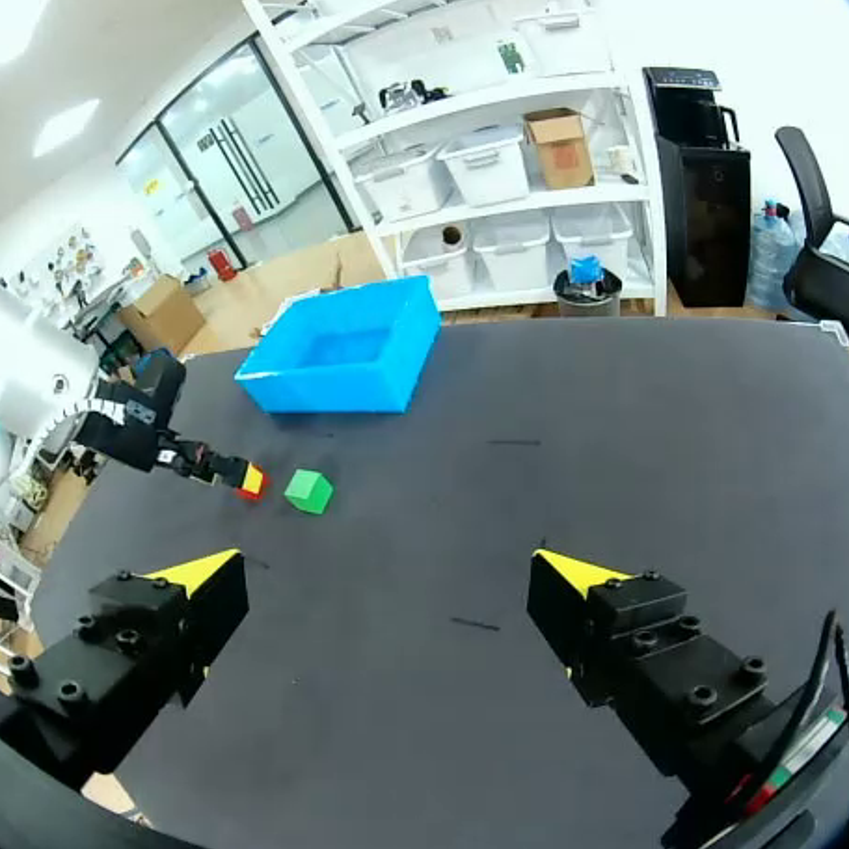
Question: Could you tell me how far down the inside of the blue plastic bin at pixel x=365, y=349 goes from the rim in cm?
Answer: 7

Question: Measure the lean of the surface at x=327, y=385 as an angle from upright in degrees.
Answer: 0

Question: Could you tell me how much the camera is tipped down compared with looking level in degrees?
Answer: 45

